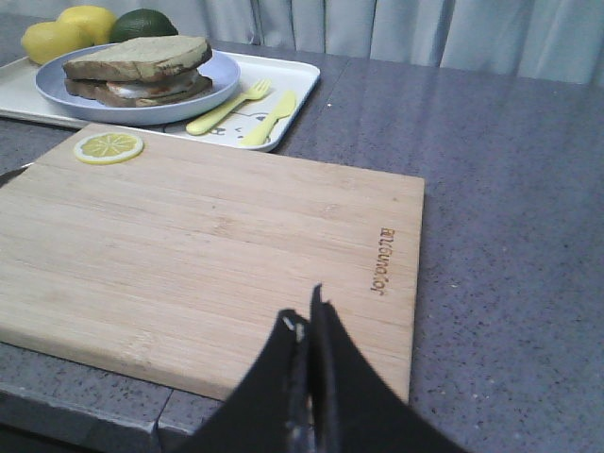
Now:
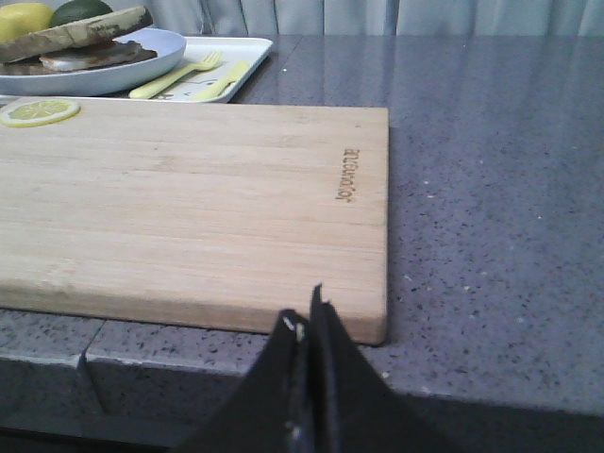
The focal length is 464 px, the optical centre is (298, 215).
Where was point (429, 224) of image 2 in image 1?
[450, 318]
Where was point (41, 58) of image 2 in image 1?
[108, 84]
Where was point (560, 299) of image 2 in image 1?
[552, 418]
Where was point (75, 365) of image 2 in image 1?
[149, 431]
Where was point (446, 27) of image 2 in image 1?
[491, 63]
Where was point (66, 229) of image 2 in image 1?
[141, 297]
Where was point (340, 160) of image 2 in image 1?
[376, 242]
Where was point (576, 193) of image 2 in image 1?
[585, 299]
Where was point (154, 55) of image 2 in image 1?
[209, 83]
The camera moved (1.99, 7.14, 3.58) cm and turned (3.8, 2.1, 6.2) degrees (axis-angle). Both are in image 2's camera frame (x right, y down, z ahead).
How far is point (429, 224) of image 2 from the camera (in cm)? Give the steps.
Same point in image 1: (450, 318)
Lens distortion: small
With the camera's turn undone = (450, 318) rotated by (-3.8, -2.1, -6.2) degrees = (446, 333)
Parallax in y = 333 - 224 = 109 px
Pixels from centre = 333 - 215 = 118 px
Depth = (focal length * move down - pixels from centre * move ahead) / parallax = (464 * 7.14 - 118 * 3.58) / 109 = (3312.96 - 422.44) / 109 = 2890.52 / 109 = 26.5 cm
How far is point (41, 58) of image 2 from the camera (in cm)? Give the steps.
Same point in image 1: (108, 84)
Lens distortion: small
With the camera's turn undone = (108, 84) rotated by (-3.8, -2.1, -6.2) degrees = (79, 137)
Parallax in y = 137 - 58 = 79 px
Pixels from centre = 137 - 215 = -78 px
Depth = (focal length * move down - pixels from centre * move ahead) / parallax = (464 * 7.14 - (-78) * 3.58) / 79 = (3312.96 - (-279.24)) / 79 = 3592.2 / 79 = 45.5 cm
